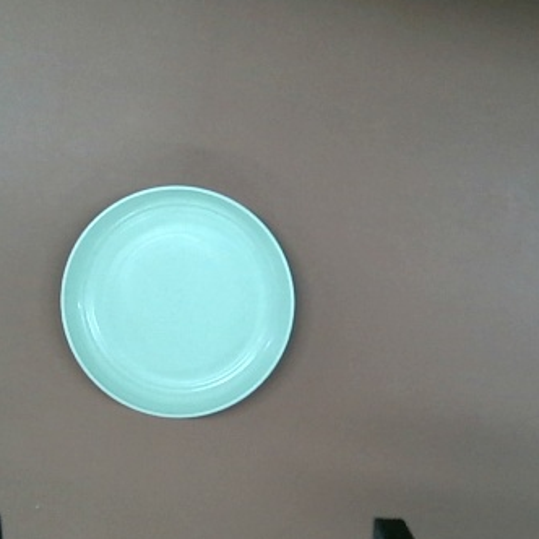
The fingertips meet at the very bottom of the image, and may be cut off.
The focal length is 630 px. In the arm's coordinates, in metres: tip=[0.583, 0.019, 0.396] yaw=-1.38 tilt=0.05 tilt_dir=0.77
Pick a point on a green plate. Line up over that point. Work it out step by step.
Green plate: at (177, 296)
Going straight down, the gripper lands at: (231, 339)
Offset right in the image ≈ -0.047 m
Offset up in the image ≈ 0.039 m
Image right, in the arm's axes = (cos(yaw), sin(yaw)) = (cos(-1.38), sin(-1.38)) = (0.190, -0.982)
Image up, in the arm's axes = (-sin(yaw), cos(yaw)) = (0.982, 0.190)
Move = offset right · image right + offset up · image up = -0.047 · (0.190, -0.982) + 0.039 · (0.982, 0.190) = (0.029, 0.054) m
Target = tip + move = (0.583, 0.019) + (0.029, 0.054) = (0.612, 0.073) m
Length of the move = √(0.029² + 0.054²) = 0.061 m
Lined up before moving (within 0.02 m)? 0.061 ≥ 0.02, so no
